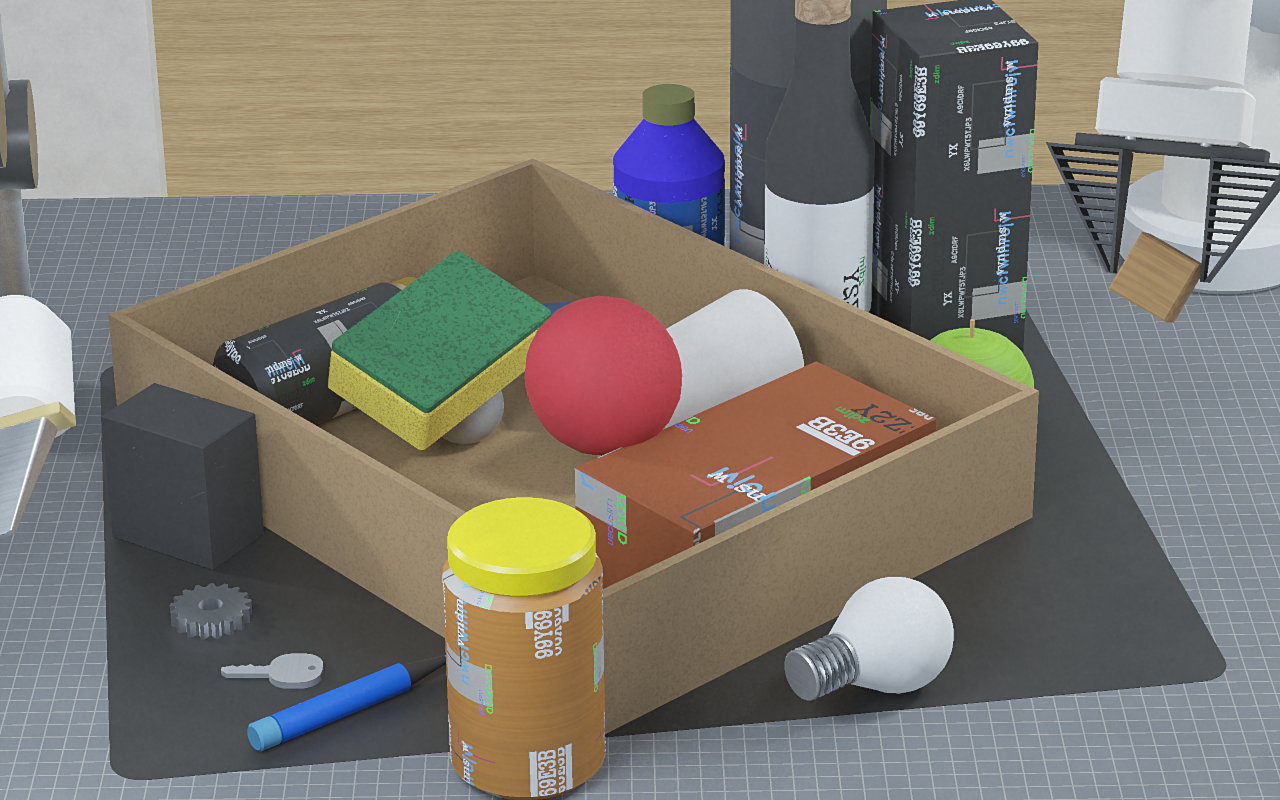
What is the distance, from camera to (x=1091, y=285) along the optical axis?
6.592ft

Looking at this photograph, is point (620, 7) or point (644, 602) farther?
point (620, 7)

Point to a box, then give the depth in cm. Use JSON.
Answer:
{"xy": [952, 167], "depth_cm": 184.5}

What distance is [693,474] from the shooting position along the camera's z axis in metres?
1.674

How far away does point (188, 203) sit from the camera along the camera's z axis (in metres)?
2.124

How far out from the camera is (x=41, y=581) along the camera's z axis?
1721mm

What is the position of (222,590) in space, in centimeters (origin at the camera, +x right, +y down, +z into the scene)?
(-20.9, 9.6, 169.5)

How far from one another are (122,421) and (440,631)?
7.88 inches

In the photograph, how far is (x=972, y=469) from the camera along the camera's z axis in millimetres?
1717

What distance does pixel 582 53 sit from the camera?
4.388 m

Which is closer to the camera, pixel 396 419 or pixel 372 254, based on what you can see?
pixel 396 419

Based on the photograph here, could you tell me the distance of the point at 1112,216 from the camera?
2094 mm

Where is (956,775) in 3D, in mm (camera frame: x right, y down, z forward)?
(146, 173, 1561)

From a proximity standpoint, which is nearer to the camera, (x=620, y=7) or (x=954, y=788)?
(x=954, y=788)

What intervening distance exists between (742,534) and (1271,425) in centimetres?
38.8

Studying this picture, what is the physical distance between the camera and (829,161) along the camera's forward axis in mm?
1829

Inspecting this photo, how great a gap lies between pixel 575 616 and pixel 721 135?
2.684 metres

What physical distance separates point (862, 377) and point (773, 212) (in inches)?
4.23
